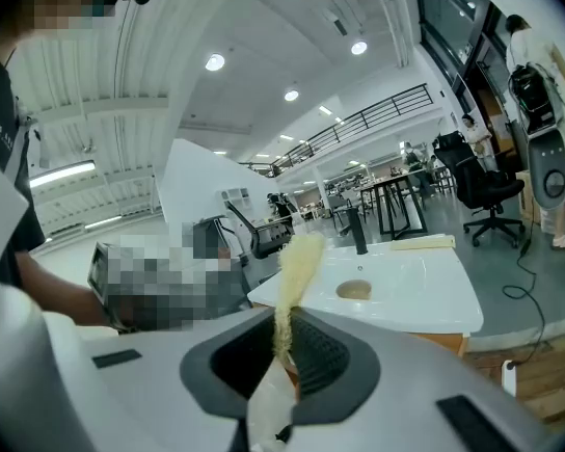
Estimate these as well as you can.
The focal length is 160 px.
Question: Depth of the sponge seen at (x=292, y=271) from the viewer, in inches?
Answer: That's 4.3 in.

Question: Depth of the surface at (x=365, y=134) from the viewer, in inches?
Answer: That's 181.7 in.

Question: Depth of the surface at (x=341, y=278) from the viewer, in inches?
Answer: That's 19.5 in.

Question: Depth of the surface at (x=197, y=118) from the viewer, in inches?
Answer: That's 193.5 in.

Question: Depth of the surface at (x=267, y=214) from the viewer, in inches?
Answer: That's 207.8 in.

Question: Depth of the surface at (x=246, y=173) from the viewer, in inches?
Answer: That's 195.8 in.

